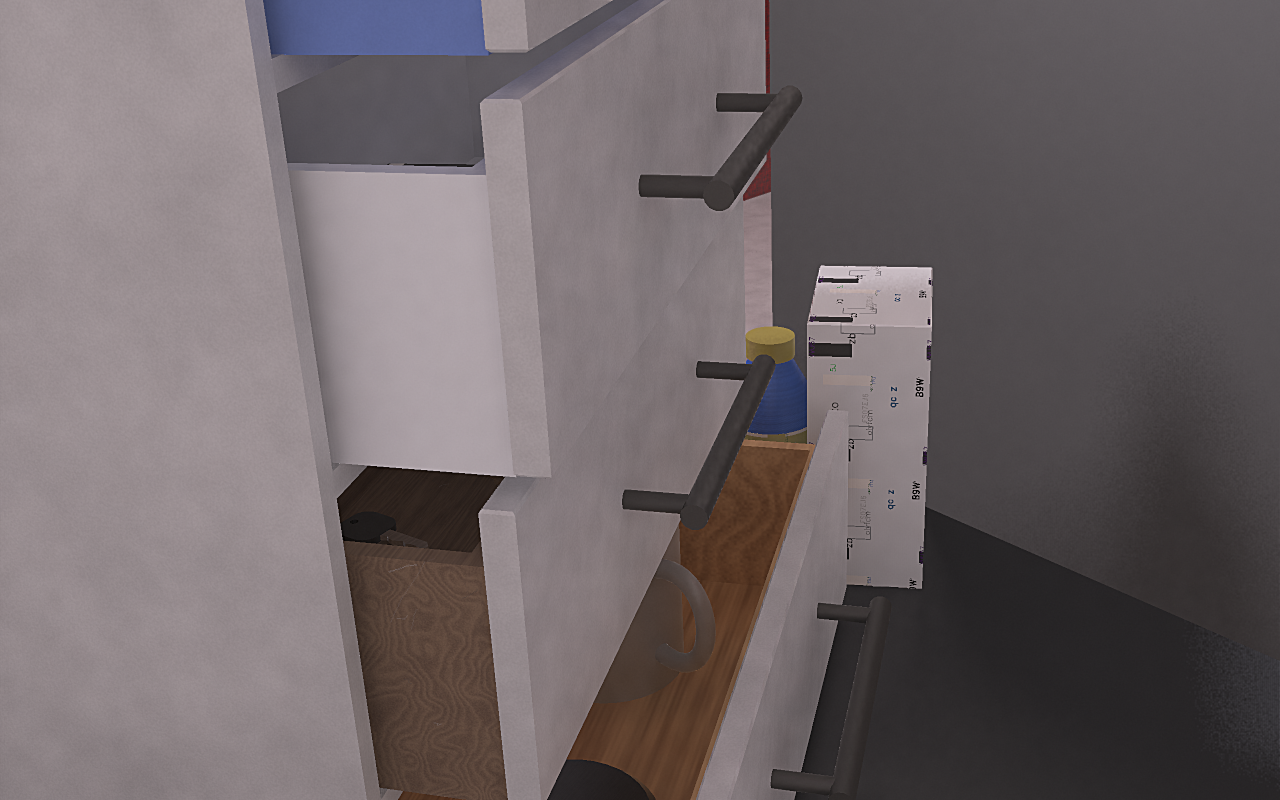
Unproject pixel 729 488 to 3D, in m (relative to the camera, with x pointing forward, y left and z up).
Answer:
(0.831, -0.051, -0.051)

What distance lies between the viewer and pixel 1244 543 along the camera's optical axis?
1.078 meters

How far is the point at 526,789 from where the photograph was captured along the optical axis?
1.599 ft

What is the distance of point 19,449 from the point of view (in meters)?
0.464

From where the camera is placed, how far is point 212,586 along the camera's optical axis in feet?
1.533

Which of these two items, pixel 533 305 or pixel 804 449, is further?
pixel 804 449

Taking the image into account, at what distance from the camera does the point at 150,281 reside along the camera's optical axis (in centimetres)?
42.6

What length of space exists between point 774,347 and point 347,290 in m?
0.476

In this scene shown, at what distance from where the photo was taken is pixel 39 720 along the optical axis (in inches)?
20.20

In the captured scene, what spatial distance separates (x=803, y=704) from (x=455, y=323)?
0.342 m

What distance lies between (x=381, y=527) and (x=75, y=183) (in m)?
0.280

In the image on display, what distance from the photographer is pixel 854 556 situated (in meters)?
0.863

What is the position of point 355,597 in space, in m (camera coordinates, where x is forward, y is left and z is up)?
(0.475, 0.093, -0.065)

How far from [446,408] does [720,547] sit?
1.422 feet

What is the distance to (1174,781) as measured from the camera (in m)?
0.696

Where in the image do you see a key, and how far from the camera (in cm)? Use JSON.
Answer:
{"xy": [376, 530], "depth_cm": 66.4}

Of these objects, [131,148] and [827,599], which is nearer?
[131,148]
